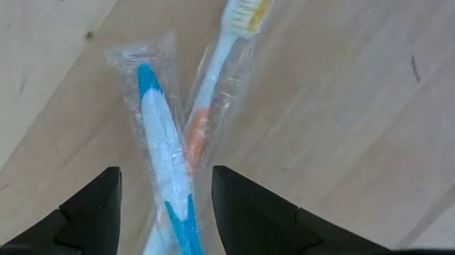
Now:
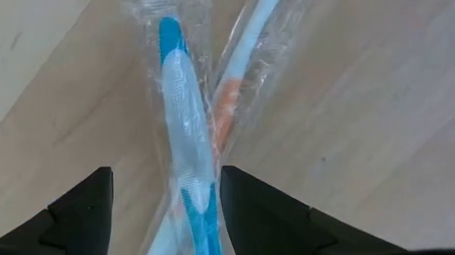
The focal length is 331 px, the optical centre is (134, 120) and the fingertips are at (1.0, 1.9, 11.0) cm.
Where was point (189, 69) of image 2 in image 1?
[163, 104]
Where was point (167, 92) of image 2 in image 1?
[147, 123]
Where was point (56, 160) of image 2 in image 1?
[59, 182]
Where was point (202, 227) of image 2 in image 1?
[183, 232]
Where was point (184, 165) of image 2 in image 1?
[166, 181]
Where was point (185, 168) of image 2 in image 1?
[167, 184]
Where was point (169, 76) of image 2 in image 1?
[147, 110]
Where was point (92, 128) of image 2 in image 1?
[87, 154]
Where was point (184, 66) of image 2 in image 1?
[159, 102]
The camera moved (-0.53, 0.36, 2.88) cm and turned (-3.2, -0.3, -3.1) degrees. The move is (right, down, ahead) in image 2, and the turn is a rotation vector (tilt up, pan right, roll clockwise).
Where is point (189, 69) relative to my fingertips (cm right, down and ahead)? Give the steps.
Same point in image 1: (163, 104)
Lens distortion: small
With the camera's turn undone = (163, 104) rotated by (3.2, 0.3, 3.1) degrees = (166, 87)
Shift in x = 166 - 189 = -23 px
Pixels from centre = 166 - 134 = 32 px
Depth = (focal length × move right - pixels from centre × move ahead) / shift = (331 × (-0.53) - 32 × 2.88) / (-23) = (-175.43 - 92.16) / (-23) = -267.59 / (-23) = 11.6 cm
Right of the camera = (x - centre x) × depth / focal length = (189 - 134) × 11.6 / 331 = 1.9 cm
Down from the camera = (y - centre y) × depth / focal length = (69 - 120) × 11.6 / 331 = -1.8 cm
From the fingertips = (right, down, depth) - fingertips = (1.9, -1.8, 11.6) - (1.0, 1.9, 11.0) = (0.9, -3.7, 0.6) cm
Between the fingers? no
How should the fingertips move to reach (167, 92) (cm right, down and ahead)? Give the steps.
Same point in image 1: (147, 123)
Lens distortion: small
With the camera's turn undone = (147, 123) rotated by (3.2, 0.3, 3.1) degrees = (149, 105)
Shift in x = 149 - 167 = -18 px
Pixels from centre = 149 - 134 = 15 px
Depth = (focal length × move right - pixels from centre × move ahead) / shift = (331 × (-0.53) - 15 × 2.88) / (-18) = (-175.43 - 43.2) / (-18) = -218.63 / (-18) = 12.1 cm
Right of the camera = (x - centre x) × depth / focal length = (167 - 134) × 12.1 / 331 = 1.2 cm
Down from the camera = (y - centre y) × depth / focal length = (92 - 120) × 12.1 / 331 = -1.0 cm
From the fingertips = (right, down, depth) - fingertips = (1.2, -1.0, 12.1) - (1.0, 1.9, 11.0) = (0.2, -2.9, 1.1) cm
Between the fingers? no
